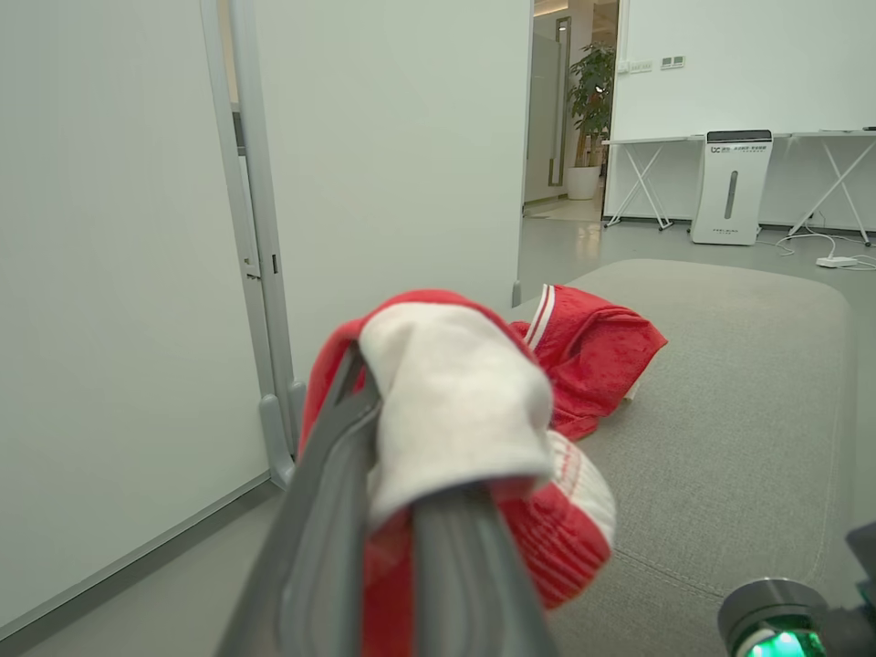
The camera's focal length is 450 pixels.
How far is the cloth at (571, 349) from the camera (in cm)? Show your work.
Physical span ≈ 12.2 cm
Endpoints: (534, 317), (628, 397)
Span in pixels = sqrt((628 - 534)^2 + (397 - 317)^2) = 123 px
Distance from the camera = focal length * physical span / span in pixels = 450 * 12.2 / 123 = 44.6 cm
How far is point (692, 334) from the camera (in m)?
0.681
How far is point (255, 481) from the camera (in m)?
0.865
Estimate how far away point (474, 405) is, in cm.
7.4
